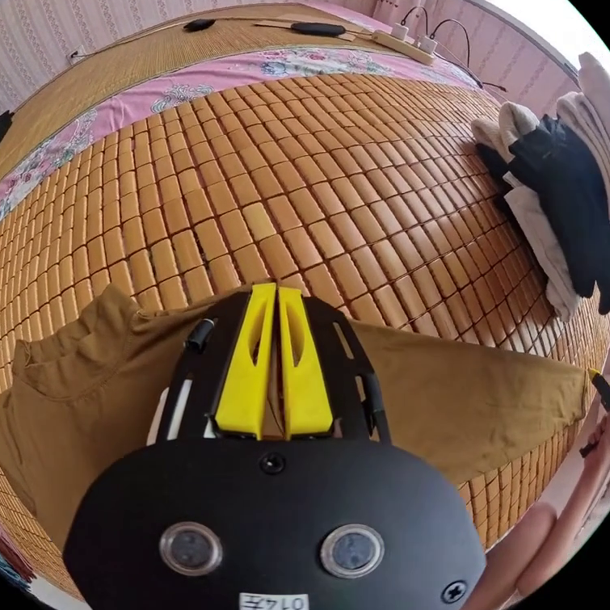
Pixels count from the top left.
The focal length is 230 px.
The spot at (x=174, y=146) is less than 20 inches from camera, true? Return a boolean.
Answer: True
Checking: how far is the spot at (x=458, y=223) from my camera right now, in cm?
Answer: Around 26.9 centimetres
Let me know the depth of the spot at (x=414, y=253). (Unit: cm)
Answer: Around 24.7 centimetres
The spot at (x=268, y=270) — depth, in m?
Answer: Around 0.220 metres
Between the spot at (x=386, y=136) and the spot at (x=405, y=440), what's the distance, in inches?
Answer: Around 16.1 inches
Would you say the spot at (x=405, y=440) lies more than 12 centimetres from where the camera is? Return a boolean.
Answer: True
